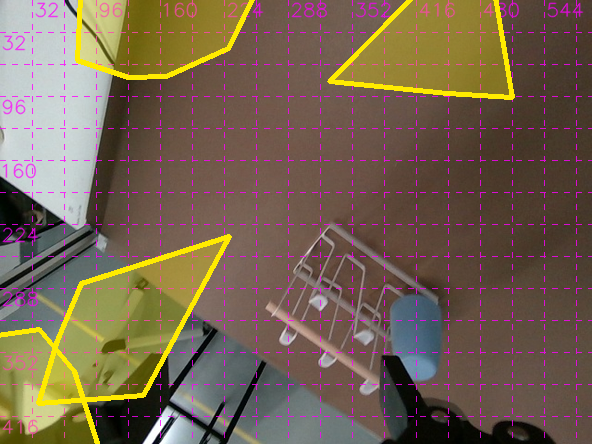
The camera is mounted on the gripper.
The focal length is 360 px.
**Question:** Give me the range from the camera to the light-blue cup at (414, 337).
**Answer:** approx. 51.3 cm

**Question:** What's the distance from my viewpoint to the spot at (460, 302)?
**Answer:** approx. 59.1 cm

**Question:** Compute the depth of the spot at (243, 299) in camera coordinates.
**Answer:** approx. 76.6 cm

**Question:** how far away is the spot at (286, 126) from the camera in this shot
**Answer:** approx. 54.1 cm

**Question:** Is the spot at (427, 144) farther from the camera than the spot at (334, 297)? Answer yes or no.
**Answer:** no

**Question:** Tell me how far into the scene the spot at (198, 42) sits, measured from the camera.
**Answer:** approx. 52.1 cm

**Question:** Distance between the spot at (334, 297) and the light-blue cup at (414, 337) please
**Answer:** approx. 19.1 cm

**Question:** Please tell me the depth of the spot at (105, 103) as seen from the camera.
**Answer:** approx. 59.0 cm

